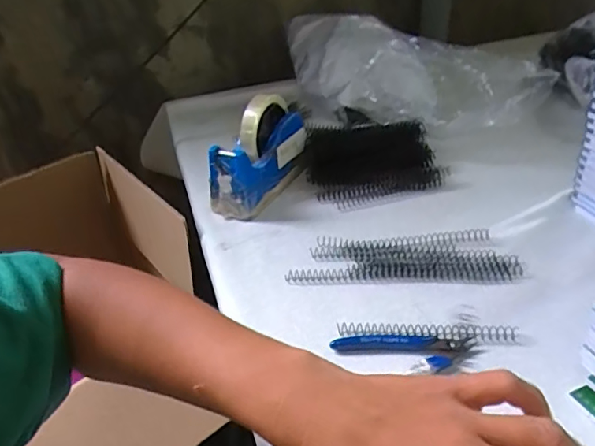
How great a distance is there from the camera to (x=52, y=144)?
40.00 inches

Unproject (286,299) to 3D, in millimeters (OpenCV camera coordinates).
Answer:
(-11, 76, 498)

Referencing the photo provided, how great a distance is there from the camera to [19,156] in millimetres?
993

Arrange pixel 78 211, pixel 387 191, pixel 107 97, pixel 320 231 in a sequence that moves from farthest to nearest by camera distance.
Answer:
pixel 107 97
pixel 78 211
pixel 387 191
pixel 320 231

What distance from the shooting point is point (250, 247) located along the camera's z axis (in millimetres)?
563

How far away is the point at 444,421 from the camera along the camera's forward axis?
0.232 metres

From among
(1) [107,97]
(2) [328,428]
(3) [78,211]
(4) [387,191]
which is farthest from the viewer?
(1) [107,97]

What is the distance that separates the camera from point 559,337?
445 millimetres

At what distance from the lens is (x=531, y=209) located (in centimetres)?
60.9

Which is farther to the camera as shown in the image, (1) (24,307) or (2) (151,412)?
(2) (151,412)

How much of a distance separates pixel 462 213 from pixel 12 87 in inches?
33.63

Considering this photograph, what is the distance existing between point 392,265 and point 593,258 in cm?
19.9

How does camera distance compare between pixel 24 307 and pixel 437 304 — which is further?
pixel 437 304

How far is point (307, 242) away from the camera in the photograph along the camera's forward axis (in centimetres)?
55.4

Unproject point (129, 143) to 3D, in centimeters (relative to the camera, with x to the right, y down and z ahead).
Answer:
(-38.3, -18.2, 112.2)

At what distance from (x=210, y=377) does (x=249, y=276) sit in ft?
0.877

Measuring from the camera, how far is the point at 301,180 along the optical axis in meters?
0.672

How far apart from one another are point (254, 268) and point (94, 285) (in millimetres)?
237

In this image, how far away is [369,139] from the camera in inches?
27.40

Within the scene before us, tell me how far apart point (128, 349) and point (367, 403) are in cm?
13.2

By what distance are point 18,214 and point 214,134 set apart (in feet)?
1.102

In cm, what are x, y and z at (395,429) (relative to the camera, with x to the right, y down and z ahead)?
(4.4, 9.3, 22.8)

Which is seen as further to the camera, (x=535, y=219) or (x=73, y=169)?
(x=73, y=169)
